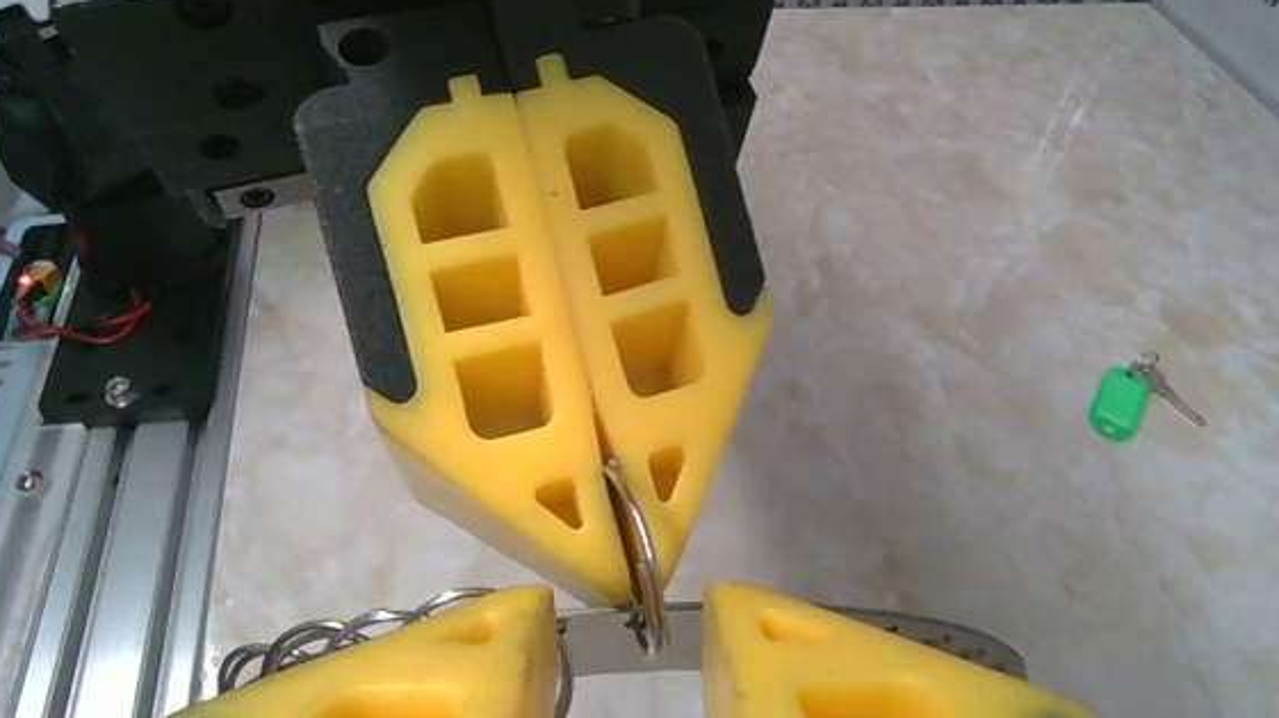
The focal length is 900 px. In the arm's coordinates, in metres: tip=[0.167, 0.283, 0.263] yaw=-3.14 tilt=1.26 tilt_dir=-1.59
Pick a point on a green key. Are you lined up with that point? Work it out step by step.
Green key: pixel (1122, 402)
Going straight down, the gripper lands: below the picture
Offset right in the picture ≈ 0.269 m
Offset up in the picture ≈ 0.240 m
Picture right, in the arm's axes = (cos(yaw), sin(yaw)) = (cos(-3.14), sin(-3.14)) = (-1.000, -0.002)
Picture up, in the arm's axes = (-sin(yaw), cos(yaw)) = (0.002, -1.000)
Move = offset right × picture right + offset up × picture up = 0.269 × (-1.000, -0.002) + 0.240 × (0.002, -1.000) = (-0.269, -0.241) m
Goal = tip + move = (0.167, 0.283) + (-0.269, -0.241) = (-0.102, 0.042) m
Length of the move = √((-0.269)² + (-0.241)²) = 0.361 m
Lined up (within 0.02 m)? 0.361 ≥ 0.02, so no
